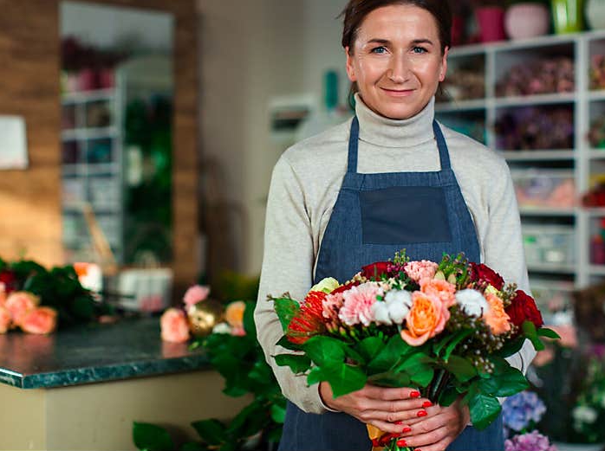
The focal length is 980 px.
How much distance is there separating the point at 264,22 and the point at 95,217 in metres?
2.14

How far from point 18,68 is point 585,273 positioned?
3570 mm

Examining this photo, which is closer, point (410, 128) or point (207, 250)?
point (410, 128)

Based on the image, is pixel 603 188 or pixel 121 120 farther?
pixel 121 120

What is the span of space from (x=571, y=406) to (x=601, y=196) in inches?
70.1

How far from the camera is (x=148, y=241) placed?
22.3 ft

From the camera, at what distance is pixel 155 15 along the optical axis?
6735mm

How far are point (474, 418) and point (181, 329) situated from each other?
115 cm

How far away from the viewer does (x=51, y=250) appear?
6255mm

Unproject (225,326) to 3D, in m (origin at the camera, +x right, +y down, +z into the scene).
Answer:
(-0.19, 0.25, 2.45)

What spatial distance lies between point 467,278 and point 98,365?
103cm

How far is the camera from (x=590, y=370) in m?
3.54

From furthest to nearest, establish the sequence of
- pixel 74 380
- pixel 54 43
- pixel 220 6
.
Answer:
pixel 220 6 > pixel 54 43 > pixel 74 380

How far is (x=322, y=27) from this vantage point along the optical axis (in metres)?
7.31

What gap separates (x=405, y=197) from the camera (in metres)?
1.83

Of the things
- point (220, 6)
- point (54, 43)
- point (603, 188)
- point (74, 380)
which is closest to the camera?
point (74, 380)

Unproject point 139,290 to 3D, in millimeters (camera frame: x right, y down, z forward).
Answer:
(-1092, 435, 6595)

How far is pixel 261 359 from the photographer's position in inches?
91.7

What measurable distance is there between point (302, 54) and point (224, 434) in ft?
17.8

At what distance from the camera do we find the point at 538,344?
1546mm

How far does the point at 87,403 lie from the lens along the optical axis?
2237 mm

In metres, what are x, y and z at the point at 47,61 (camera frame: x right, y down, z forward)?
(-1.59, -1.03, 6.18)

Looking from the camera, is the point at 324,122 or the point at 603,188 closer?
the point at 603,188
